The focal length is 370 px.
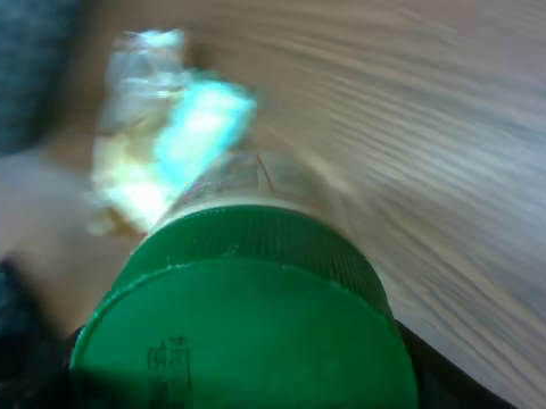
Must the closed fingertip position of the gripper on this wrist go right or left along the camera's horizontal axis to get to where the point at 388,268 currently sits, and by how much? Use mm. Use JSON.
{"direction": "right", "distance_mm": 92}

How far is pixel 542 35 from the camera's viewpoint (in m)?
0.245

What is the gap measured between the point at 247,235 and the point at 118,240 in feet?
1.307

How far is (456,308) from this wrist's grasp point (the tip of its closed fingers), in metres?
0.214

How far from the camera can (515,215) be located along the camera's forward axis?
0.809 feet

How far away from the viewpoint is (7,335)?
0.422 meters

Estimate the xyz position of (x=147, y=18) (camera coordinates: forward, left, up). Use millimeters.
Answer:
(420, 147, 217)

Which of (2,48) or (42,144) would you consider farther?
(42,144)

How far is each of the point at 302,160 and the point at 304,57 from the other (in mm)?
91

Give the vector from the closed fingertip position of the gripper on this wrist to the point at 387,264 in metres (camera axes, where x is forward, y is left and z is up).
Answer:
(0.188, -0.091, -0.011)

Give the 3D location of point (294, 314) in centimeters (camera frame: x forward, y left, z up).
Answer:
(6.4, -0.4, -1.9)

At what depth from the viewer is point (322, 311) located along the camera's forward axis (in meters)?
0.065

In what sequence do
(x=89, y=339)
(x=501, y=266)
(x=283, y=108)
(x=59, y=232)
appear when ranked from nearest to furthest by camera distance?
(x=89, y=339) → (x=501, y=266) → (x=283, y=108) → (x=59, y=232)

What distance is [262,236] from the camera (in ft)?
0.228

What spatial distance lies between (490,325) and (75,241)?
45.5 centimetres

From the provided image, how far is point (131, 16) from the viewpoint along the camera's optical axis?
0.433 m

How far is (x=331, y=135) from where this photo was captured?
30.8cm

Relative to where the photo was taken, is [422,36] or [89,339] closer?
[89,339]

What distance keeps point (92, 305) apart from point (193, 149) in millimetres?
247

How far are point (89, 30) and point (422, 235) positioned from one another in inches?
18.35

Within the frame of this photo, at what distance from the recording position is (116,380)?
0.066 metres

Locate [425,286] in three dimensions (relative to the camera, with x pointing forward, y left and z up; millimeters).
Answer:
(270, -109, -59)

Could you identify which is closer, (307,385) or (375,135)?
(307,385)

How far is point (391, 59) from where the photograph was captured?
0.288 m

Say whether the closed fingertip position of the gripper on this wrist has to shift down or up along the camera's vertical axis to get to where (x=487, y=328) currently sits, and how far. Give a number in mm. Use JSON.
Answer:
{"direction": "down", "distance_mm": 48}

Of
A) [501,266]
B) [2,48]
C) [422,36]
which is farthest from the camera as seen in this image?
[2,48]
